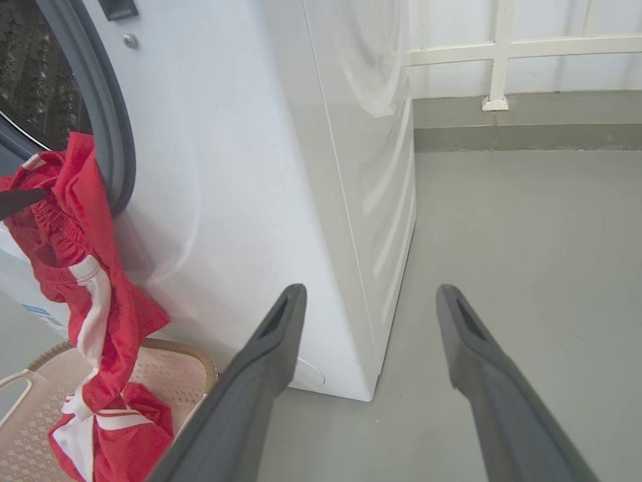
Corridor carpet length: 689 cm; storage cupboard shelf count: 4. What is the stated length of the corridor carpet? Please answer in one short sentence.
The corridor carpet is stated to be 689 cm long.
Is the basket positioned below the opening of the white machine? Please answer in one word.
Yes
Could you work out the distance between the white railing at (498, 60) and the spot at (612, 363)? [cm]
~71.1 centimeters
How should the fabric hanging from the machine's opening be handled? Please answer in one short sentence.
Grip the fabric firmly and lower it gently into the basket without letting it snag on the door rim.
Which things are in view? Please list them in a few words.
White front-loading machine, red and white clothing, basket, railing, ledge, floor, gripper fingers.
